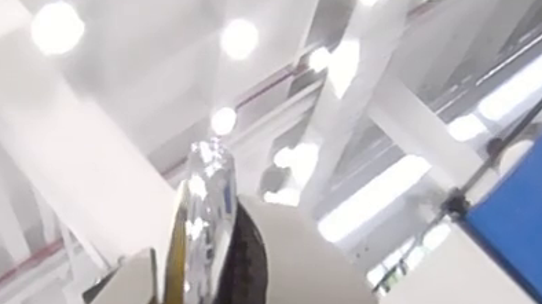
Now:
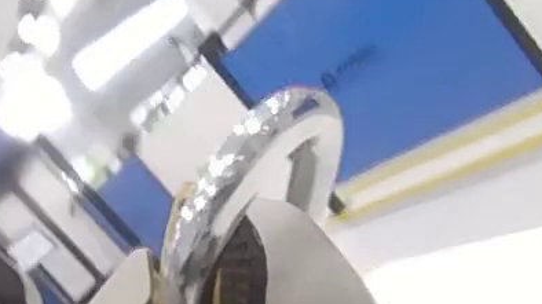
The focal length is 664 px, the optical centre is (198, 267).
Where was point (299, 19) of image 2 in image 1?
out of view
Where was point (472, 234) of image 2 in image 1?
out of view
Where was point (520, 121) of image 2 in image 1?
out of view
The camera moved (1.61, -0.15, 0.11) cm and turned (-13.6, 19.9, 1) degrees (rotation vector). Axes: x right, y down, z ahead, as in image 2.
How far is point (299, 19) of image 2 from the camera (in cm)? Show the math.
In image 1: out of view, so can't triangulate
Depth ≈ 300.4 cm
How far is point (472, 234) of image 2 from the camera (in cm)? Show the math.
In image 1: out of view, so can't triangulate
Depth ≈ 227.2 cm
